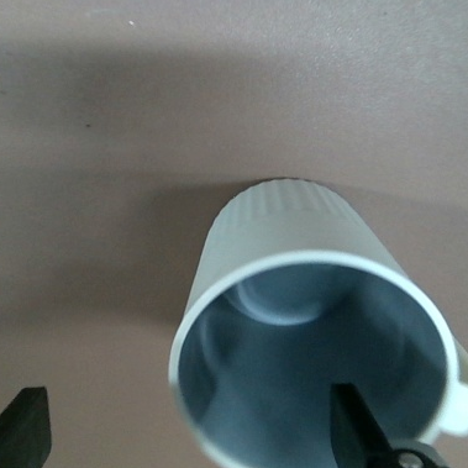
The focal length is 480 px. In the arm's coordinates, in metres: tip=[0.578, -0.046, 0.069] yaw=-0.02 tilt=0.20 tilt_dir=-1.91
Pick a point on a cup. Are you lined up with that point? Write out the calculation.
Cup: pixel (303, 305)
Spot straight below the gripper: (191, 391)
Gap right in the image ≈ 0.046 m
Gap up in the image ≈ -0.006 m (measured in the arm's xy plane; from this camera angle, the point appears above the landing spot)
Image right, in the arm's axes = (cos(yaw), sin(yaw)) = (cos(-0.02), sin(-0.02)) = (1.000, -0.020)
Image up, in the arm's axes = (-sin(yaw), cos(yaw)) = (0.020, 1.000)
Move = gap right × image right + gap up × image up = 0.046 × (1.000, -0.020) + (-0.006) × (0.020, 1.000) = (0.046, -0.007) m
Goal = tip + move = (0.578, -0.046) + (0.046, -0.007) = (0.624, -0.053) m
Length of the move = √(0.046² + (-0.007)²) = 0.047 m
Lined up (within 0.02 m)? 0.047 ≥ 0.02, so no
